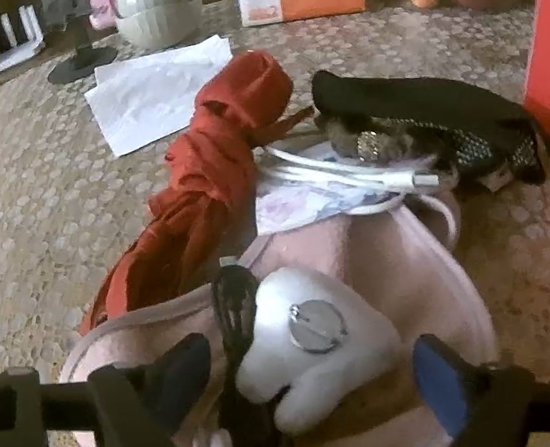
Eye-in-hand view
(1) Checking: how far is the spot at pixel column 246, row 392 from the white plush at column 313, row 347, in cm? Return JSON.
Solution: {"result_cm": 2.5}
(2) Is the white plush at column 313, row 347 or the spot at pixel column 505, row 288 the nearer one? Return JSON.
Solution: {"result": "white plush at column 313, row 347"}
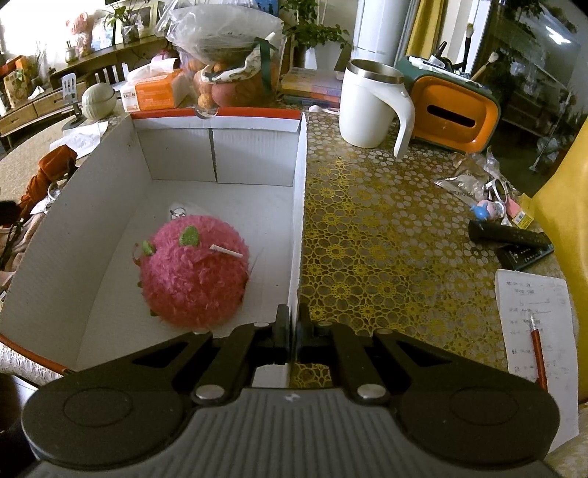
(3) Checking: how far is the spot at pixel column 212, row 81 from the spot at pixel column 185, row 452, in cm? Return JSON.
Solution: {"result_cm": 51.8}
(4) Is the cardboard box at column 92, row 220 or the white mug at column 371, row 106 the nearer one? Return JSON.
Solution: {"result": "cardboard box"}
